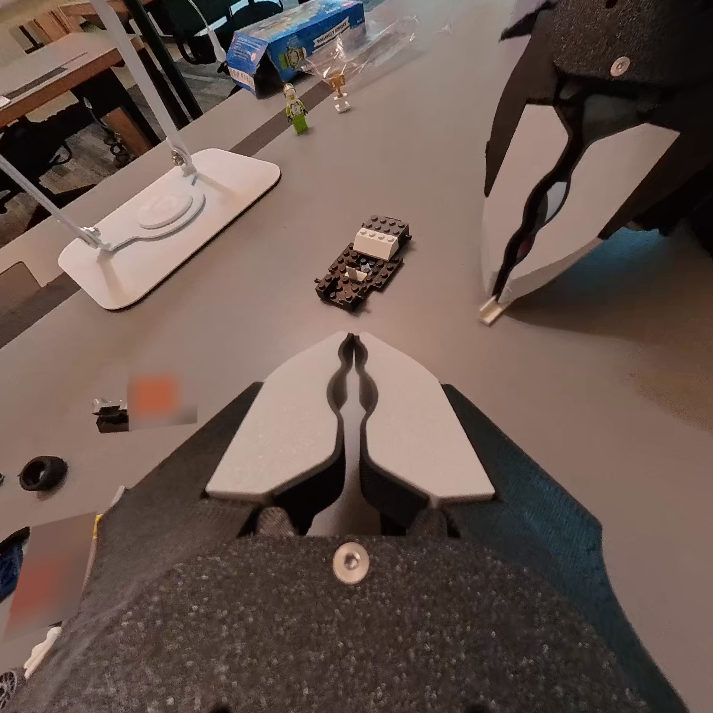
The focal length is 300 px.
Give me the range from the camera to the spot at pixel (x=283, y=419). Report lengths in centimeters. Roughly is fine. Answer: 8 centimeters.
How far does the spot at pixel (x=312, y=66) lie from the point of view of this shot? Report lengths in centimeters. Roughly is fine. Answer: 41 centimeters.
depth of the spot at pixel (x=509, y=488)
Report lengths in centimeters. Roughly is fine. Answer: 7 centimeters.
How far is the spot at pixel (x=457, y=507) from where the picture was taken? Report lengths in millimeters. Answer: 62 millimeters.
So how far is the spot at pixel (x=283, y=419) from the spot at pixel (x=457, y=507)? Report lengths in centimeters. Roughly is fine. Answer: 5 centimeters.
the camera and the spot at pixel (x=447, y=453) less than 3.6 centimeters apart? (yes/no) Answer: No.
